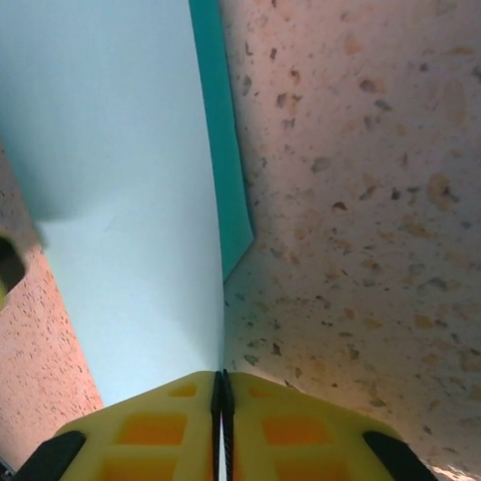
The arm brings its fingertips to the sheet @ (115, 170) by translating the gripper 2.8 cm left, 4.3 cm up and 3.4 cm forward.
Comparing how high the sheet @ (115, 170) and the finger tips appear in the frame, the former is higher.
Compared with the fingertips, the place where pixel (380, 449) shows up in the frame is lower.
